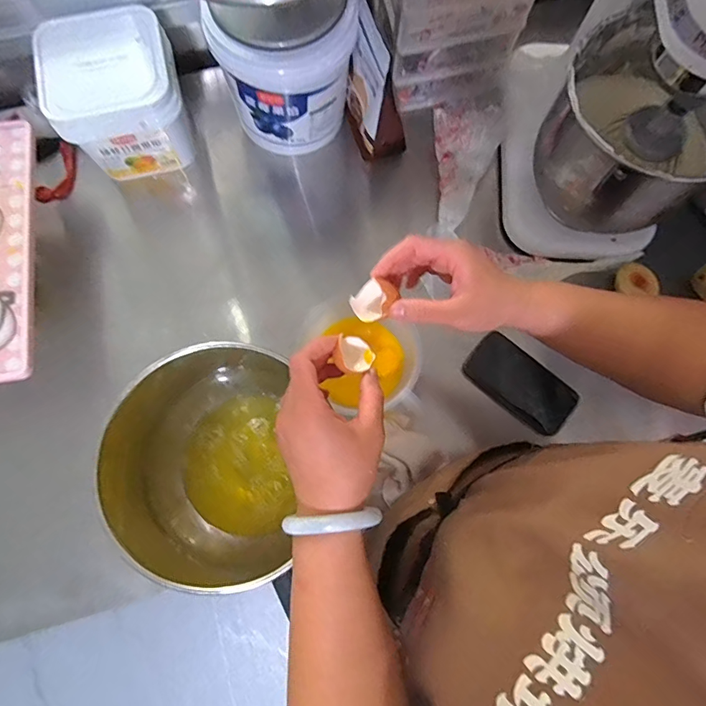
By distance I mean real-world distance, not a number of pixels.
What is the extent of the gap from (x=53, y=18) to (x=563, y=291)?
29.53 inches

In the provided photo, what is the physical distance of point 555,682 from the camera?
24.3 centimetres

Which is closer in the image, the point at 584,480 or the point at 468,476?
the point at 584,480

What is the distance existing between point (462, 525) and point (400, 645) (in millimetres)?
106

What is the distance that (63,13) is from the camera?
645 mm

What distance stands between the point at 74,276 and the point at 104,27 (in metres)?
0.366

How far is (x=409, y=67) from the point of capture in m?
0.698

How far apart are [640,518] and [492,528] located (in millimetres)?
110

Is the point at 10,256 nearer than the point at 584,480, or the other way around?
the point at 584,480

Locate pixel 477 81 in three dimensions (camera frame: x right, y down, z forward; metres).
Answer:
(0.200, -0.435, 0.730)

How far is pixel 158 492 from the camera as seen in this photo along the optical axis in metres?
0.533

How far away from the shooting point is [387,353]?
631 millimetres

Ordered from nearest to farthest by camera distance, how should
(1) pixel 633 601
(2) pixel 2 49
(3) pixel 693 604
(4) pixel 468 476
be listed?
1. (3) pixel 693 604
2. (1) pixel 633 601
3. (4) pixel 468 476
4. (2) pixel 2 49

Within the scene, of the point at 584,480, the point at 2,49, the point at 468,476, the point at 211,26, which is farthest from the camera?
the point at 2,49

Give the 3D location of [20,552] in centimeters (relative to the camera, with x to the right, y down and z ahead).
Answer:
(-44.2, 26.5, 60.7)

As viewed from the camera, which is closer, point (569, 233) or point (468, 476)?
point (468, 476)

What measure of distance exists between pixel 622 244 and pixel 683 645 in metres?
0.605

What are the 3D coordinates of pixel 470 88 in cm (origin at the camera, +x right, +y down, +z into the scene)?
(19.1, -42.9, 74.1)

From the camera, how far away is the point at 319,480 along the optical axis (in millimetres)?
342

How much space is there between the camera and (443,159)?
717 mm

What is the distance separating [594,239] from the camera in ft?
2.231

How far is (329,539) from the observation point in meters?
0.336

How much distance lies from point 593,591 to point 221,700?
1.263m
